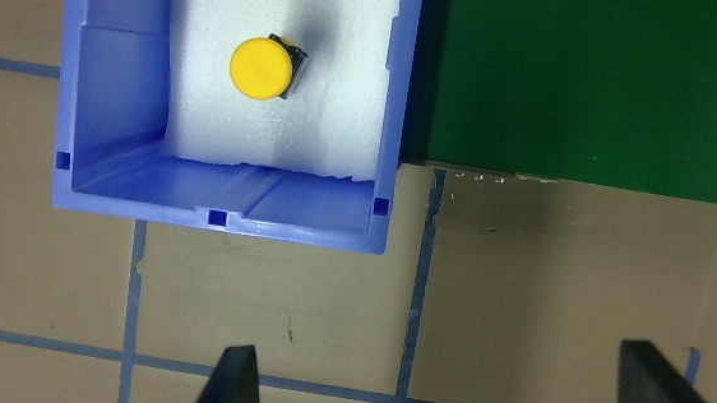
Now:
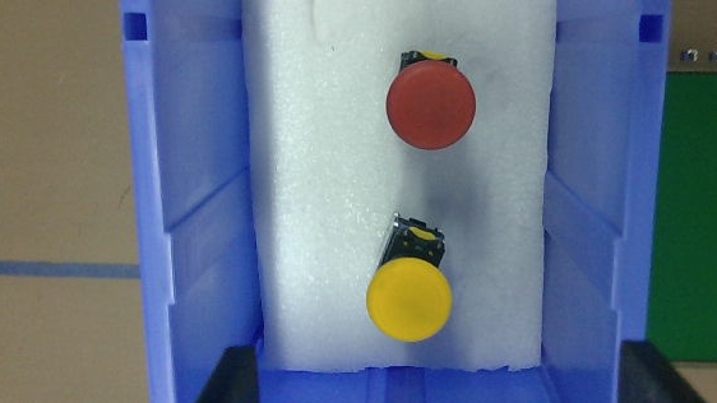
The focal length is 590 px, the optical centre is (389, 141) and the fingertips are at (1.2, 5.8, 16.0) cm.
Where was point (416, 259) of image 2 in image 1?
[270, 39]
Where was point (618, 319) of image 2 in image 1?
[388, 77]
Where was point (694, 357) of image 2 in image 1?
[483, 165]
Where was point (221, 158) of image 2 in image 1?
out of view
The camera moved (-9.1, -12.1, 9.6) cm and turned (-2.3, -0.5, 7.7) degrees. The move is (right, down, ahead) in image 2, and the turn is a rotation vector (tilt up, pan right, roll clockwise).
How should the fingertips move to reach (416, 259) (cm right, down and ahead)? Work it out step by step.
Match in image 1: (270, 39)
Lens distortion: small
Corrected for the turn = (270, 39) rotated by (2.3, 0.5, -7.7) degrees = (260, 31)
Disparity in y = 31 - 259 = -228 px
Pixels from centre = 31 - 141 = -110 px
Depth = (focal length · move down - pixels from centre · move ahead) / disparity = (590 · (-12.1) - (-110) · 9.6) / (-228) = (-7139 - (-1056)) / (-228) = -6083 / (-228) = 26.7 cm
Right of the camera = (x - centre x) · depth / focal length = (416 - 389) · 26.7 / 590 = 1.2 cm
Down from the camera = (y - centre y) · depth / focal length = (259 - 141) · 26.7 / 590 = 5.3 cm
Offset = (right, down, depth) - fingertips = (1.2, 5.3, 26.7) - (1.2, 5.8, 16.0) = (0.0, -0.5, 10.7) cm
Would closing now pinch that exact spot? no
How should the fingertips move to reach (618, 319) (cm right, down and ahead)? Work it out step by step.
Match in image 1: (388, 77)
Lens distortion: small
Corrected for the turn = (388, 77) rotated by (2.3, 0.5, -7.7) degrees = (383, 53)
Disparity in y = 53 - 319 = -266 px
Pixels from centre = 53 - 141 = -88 px
Depth = (focal length · move down - pixels from centre · move ahead) / disparity = (590 · (-12.1) - (-88) · 9.6) / (-266) = (-7139 - (-844.8)) / (-266) = -6294.2 / (-266) = 23.7 cm
Right of the camera = (x - centre x) · depth / focal length = (618 - 389) · 23.7 / 590 = 9.2 cm
Down from the camera = (y - centre y) · depth / focal length = (319 - 141) · 23.7 / 590 = 7.2 cm
Offset = (right, down, depth) - fingertips = (9.2, 7.2, 23.7) - (1.2, 5.8, 16.0) = (8.0, 1.4, 7.7) cm
Would closing now pinch that exact spot? no
